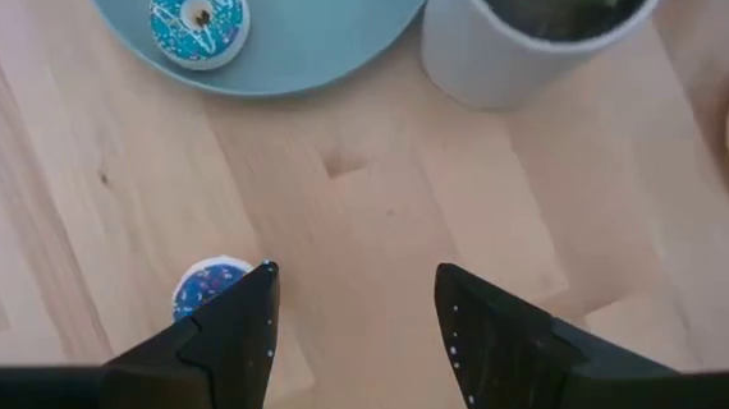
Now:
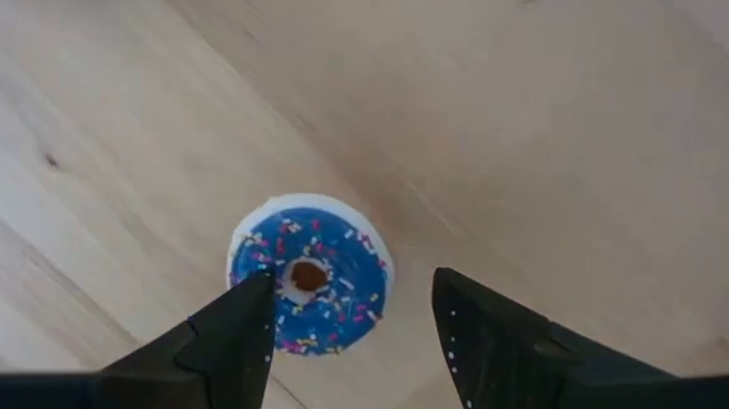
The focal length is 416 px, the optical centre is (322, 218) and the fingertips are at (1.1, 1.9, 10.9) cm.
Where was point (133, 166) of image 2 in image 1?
[150, 202]
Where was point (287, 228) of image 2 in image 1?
[223, 274]
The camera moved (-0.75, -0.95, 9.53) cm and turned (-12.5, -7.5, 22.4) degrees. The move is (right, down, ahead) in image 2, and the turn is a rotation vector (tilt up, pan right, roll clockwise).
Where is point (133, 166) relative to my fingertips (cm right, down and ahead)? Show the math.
In image 1: (150, 202)
Lens distortion: small
Corrected for the turn = (150, 202) rotated by (12.5, 7.5, -22.4) degrees = (197, 170)
Shift in x = 197 − 133 = 64 px
Pixels from centre = 197 − 322 = -125 px
Depth = (focal length × move right − pixels from centre × move ahead) / shift = (416 × (-0.75) − (-125) × 9.53) / 64 = (-312 − (-1191.25)) / 64 = 879.25 / 64 = 13.7 cm
Right of the camera = (x − centre x) × depth / focal length = (133 − 322) × 13.7 / 416 = -6.2 cm
Down from the camera = (y − centre y) × depth / focal length = (166 − 218) × 13.7 / 416 = -1.7 cm
Offset = (right, down, depth) − fingertips = (-6.2, -1.7, 13.7) − (1.1, 1.9, 10.9) = (-7.3, -3.6, 2.8) cm
If I closed now, would that point be between the fingertips? no
